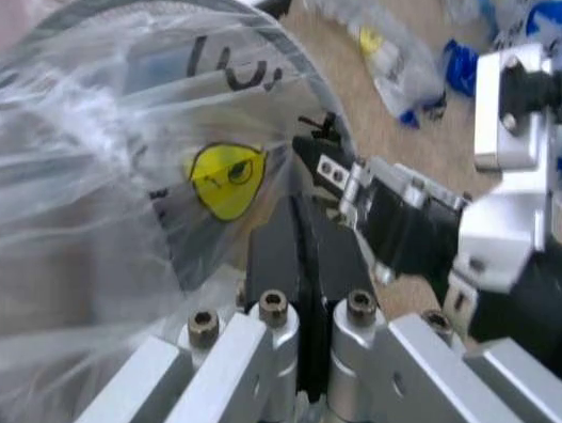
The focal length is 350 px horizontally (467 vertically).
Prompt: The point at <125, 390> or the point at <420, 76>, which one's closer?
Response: the point at <125, 390>

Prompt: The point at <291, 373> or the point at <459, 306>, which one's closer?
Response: the point at <291, 373>

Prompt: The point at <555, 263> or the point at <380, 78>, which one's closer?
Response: the point at <555, 263>

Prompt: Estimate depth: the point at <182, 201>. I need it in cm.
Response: roughly 22cm

